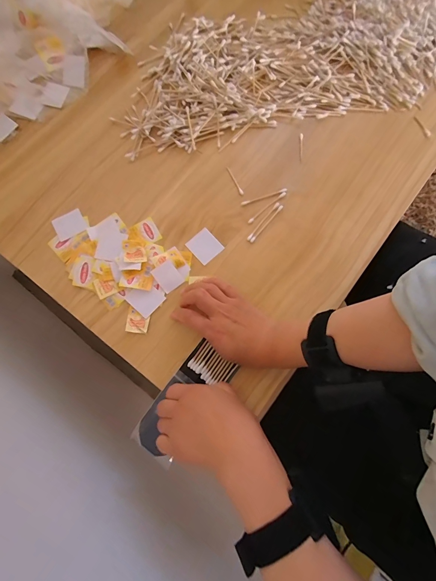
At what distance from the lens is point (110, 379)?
617 mm

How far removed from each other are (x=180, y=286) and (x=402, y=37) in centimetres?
52.9

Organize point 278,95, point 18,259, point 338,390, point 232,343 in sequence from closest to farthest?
point 338,390 < point 232,343 < point 18,259 < point 278,95

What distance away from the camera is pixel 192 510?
1.413ft

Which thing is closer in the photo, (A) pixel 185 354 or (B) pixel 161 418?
(B) pixel 161 418

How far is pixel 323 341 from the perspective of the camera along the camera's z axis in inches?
11.34

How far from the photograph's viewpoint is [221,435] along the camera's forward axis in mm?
277

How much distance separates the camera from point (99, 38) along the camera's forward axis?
18.81 inches

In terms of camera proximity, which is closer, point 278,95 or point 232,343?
point 232,343

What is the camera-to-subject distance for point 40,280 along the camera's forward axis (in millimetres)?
418

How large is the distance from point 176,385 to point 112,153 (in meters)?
0.36

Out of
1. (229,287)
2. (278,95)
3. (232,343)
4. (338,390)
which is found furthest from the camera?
(278,95)

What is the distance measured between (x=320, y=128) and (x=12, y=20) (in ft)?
1.78

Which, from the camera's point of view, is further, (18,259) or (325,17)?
(325,17)

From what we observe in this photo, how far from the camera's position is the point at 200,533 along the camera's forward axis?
1.329ft

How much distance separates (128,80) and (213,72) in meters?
0.15

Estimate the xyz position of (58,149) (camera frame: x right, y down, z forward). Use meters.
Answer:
(-0.257, -0.228, 0.478)

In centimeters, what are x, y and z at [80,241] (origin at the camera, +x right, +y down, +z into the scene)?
(-19.8, -7.0, 42.5)

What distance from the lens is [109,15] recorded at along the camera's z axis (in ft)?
1.76

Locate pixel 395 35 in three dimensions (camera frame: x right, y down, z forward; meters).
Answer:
(0.280, -0.404, 0.469)

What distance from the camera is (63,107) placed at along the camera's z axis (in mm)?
486

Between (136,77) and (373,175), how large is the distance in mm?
418

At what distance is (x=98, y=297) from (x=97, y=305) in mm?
11
